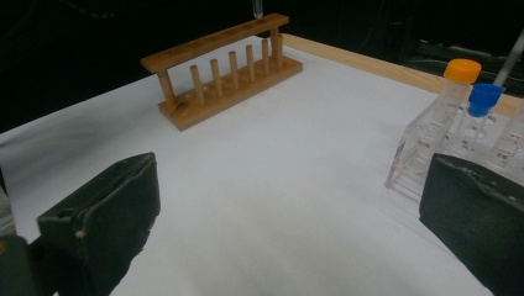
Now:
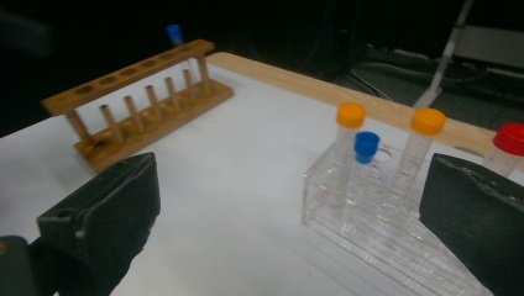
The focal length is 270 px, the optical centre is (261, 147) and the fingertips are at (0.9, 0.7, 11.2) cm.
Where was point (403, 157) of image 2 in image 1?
[511, 121]
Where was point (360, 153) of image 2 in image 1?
[476, 104]
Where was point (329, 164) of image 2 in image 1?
[427, 123]
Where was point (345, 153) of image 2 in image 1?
[445, 112]
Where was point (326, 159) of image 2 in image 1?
[425, 118]
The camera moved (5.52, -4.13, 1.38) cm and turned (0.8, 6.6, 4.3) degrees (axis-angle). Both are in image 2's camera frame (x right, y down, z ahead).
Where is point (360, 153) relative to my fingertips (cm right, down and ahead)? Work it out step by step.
Match in image 1: (476, 104)
Lens distortion: small
Corrected for the turn = (476, 104) rotated by (-0.8, -6.6, -4.3) degrees = (426, 97)
Disparity in x = 426 - 360 = 66 px
Pixels from centre = 426 - 261 = 165 px
Depth = (focal length * move right - pixels from centre * move ahead) / disparity = (270 * 5.52 - 165 * 1.38) / 66 = (1490.4 - 227.7) / 66 = 1262.7 / 66 = 19.1 cm
Right of the camera = (x - centre x) * depth / focal length = (360 - 261) * 19.1 / 270 = 7.0 cm
Down from the camera = (y - centre y) * depth / focal length = (153 - 147) * 19.1 / 270 = 0.4 cm
Offset = (right, down, depth) - fingertips = (7.0, 0.4, 19.1) - (0.9, 0.7, 11.2) = (6.1, -0.3, 7.9) cm
Would closing now pinch that exact spot? no
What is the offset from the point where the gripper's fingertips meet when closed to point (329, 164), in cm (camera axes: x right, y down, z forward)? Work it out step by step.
Match in image 1: (427, 123)
Lens distortion: small
Corrected for the turn = (427, 123) rotated by (-0.8, -6.6, -4.3) degrees = (385, 118)
Disparity in x = 385 - 329 = 56 px
Pixels from centre = 385 - 261 = 124 px
Depth = (focal length * move right - pixels from centre * move ahead) / disparity = (270 * 5.52 - 124 * 1.38) / 56 = (1490.4 - 171.12) / 56 = 1319.28 / 56 = 23.6 cm
Right of the camera = (x - centre x) * depth / focal length = (329 - 261) * 23.6 / 270 = 5.9 cm
Down from the camera = (y - centre y) * depth / focal length = (164 - 147) * 23.6 / 270 = 1.5 cm
Offset = (right, down, depth) - fingertips = (5.9, 1.5, 23.6) - (0.9, 0.7, 11.2) = (5.0, 0.8, 12.4) cm
Would closing now pinch that exact spot? no
